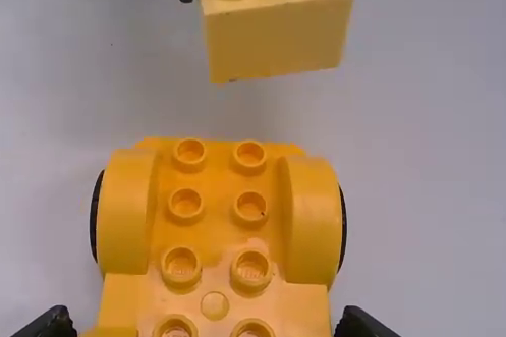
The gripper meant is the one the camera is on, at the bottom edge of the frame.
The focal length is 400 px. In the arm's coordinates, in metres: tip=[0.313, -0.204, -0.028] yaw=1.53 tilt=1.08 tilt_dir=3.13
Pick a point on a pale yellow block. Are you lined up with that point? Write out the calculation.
Pale yellow block: pixel (277, 40)
Spot straight below the gripper: (203, 329)
Gap right in the picture ≈ 0.019 m
Gap up in the picture ≈ 0.049 m
Picture right, in the arm's axes = (cos(yaw), sin(yaw)) = (cos(1.53), sin(1.53)) = (0.041, 0.999)
Picture up, in the arm's axes = (-sin(yaw), cos(yaw)) = (-0.999, 0.041)
Move = gap right × picture right + gap up × picture up = 0.019 × (0.041, 0.999) + 0.049 × (-0.999, 0.041) = (-0.048, 0.021) m
Goal = tip + move = (0.313, -0.204) + (-0.048, 0.021) = (0.265, -0.183) m
Length of the move = √((-0.048)² + 0.021²) = 0.052 m
Lined up (within 0.02 m)? 0.052 ≥ 0.02, so no
